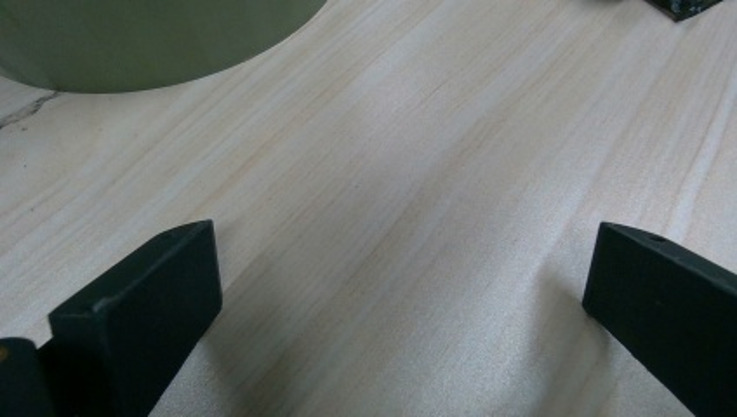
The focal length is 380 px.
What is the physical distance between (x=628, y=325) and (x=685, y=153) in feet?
0.247

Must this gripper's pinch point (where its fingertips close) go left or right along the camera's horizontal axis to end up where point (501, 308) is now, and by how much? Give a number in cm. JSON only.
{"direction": "right", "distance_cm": 2.3}

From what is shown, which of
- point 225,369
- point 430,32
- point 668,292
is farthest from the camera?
point 430,32

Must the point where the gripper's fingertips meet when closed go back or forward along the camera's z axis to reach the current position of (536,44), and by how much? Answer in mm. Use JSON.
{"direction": "forward", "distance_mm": 26}

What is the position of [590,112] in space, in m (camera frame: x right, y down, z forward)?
(0.074, -0.032, 0.124)

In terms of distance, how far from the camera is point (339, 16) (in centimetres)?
14.5

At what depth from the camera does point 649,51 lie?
13.7cm

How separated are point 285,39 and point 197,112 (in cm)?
4.4

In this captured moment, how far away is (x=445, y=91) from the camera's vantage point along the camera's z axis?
0.128 meters

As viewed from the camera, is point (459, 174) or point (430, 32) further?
point (430, 32)

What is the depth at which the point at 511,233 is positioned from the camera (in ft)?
0.342

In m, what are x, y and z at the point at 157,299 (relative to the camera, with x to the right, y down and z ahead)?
(-0.035, 0.015, 0.063)

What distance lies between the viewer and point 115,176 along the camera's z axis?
11.2cm

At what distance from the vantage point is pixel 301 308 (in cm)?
9.5

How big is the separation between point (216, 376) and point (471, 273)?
2.66 inches

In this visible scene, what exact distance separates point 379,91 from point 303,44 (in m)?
0.036

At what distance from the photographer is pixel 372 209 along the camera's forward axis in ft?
0.353

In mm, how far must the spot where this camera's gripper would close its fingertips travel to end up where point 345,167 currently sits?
26

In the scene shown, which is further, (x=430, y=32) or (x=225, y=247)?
(x=430, y=32)

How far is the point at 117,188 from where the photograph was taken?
110 millimetres

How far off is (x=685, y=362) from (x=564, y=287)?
0.035 metres

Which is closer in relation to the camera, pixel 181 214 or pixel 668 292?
pixel 668 292

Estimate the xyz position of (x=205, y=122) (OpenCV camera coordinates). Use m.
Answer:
(-0.052, -0.028, 0.122)

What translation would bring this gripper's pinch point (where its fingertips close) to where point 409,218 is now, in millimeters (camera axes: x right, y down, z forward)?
(1, -4, -6)

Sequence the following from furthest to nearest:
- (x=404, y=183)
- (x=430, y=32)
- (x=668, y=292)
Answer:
1. (x=430, y=32)
2. (x=404, y=183)
3. (x=668, y=292)

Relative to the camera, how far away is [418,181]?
0.112m
